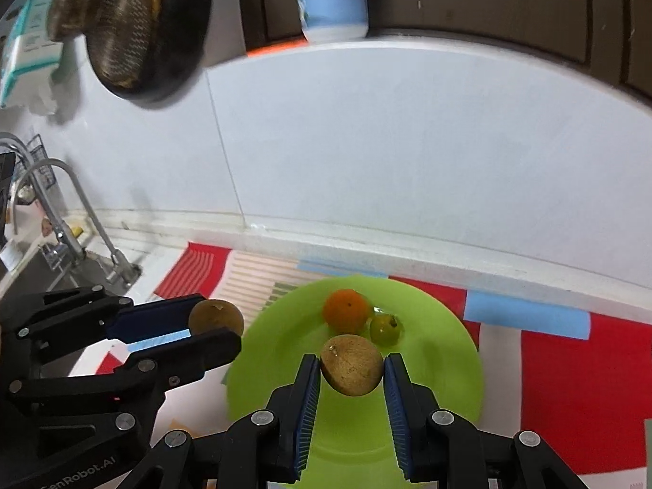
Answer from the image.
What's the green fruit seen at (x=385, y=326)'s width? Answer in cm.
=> about 2.8 cm
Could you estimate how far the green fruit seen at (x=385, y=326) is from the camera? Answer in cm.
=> about 25.3 cm
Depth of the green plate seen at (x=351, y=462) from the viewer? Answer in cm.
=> about 19.1 cm
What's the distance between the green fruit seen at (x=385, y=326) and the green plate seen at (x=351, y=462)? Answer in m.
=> about 0.118 m
